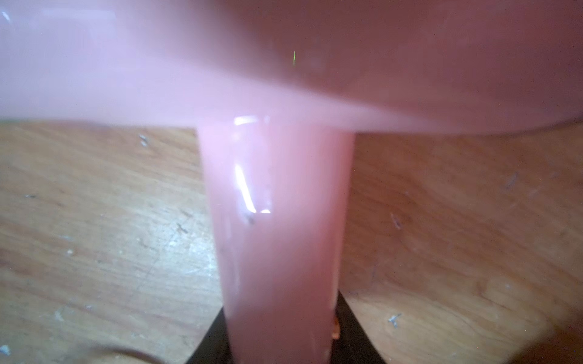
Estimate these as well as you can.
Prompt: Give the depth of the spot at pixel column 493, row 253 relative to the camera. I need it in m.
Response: Approx. 0.090 m.

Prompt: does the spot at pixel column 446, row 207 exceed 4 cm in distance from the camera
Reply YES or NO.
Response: YES.

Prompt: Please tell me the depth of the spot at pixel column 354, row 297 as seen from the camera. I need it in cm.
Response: Approx. 9.8 cm.

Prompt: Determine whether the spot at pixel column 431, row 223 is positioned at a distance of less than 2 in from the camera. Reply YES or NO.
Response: NO.

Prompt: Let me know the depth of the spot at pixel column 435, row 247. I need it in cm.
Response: Approx. 9.0 cm.

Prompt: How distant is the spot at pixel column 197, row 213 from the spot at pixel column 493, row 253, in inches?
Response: Approx. 5.2 in.

